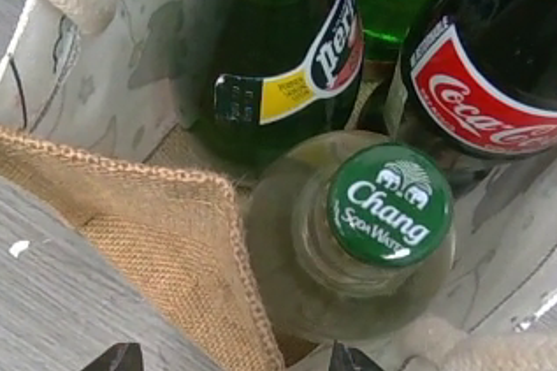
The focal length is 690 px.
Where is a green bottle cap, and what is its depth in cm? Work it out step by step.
Location: (387, 194)
Endpoints: (334, 234), (444, 178)
Size in pixels = sqrt((444 - 334)**2 + (234 - 178)**2) = 123 px
Physical size ~ 2.6 cm
Distance from the camera = focal length * physical size / size in pixels = 690 * 2.6 / 123 = 14.6 cm
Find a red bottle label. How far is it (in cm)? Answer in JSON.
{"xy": [489, 120], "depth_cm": 18.5}
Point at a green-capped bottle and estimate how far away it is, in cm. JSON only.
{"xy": [285, 62], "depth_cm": 18.9}
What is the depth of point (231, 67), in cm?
19.6
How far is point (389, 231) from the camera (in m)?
0.14
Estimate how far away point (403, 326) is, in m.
0.17
